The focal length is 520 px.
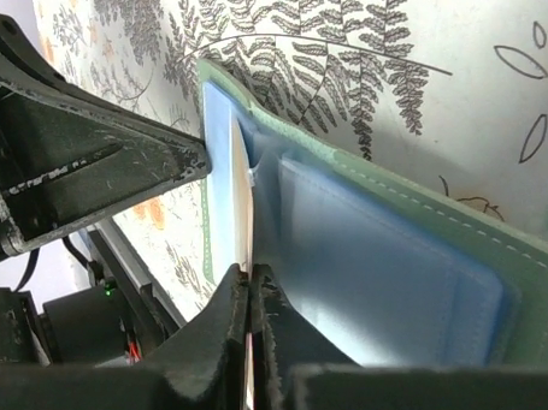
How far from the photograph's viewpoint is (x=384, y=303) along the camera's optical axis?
13.1 centimetres

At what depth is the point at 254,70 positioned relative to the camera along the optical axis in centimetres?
17.2

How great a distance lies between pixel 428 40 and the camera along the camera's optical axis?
0.11 m

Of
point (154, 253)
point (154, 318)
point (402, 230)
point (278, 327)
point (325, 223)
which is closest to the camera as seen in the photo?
point (278, 327)

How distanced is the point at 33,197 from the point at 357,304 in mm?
138

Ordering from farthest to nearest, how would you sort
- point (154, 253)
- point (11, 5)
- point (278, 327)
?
point (11, 5) → point (154, 253) → point (278, 327)

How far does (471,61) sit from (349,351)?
8.6cm

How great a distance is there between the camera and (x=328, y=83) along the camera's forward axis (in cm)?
14.2

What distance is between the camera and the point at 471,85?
104 mm

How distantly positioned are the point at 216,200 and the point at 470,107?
127mm

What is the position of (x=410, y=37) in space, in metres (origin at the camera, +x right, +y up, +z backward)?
(0.029, 0.036, -0.114)

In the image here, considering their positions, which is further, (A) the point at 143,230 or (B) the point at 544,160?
(A) the point at 143,230

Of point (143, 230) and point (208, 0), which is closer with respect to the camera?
point (208, 0)

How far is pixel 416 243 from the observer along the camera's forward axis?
0.12 meters

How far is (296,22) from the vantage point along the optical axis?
0.482 feet

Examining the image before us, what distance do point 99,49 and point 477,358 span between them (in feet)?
0.97

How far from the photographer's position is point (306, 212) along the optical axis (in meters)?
0.15

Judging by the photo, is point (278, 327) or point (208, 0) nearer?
point (278, 327)

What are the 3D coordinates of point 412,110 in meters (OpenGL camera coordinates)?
(0.031, 0.021, -0.118)

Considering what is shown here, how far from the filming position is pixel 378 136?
0.428ft

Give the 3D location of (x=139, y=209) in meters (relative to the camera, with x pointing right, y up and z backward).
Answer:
(-0.089, -0.003, -0.341)

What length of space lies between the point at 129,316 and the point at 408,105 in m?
0.34

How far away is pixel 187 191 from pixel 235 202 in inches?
2.88
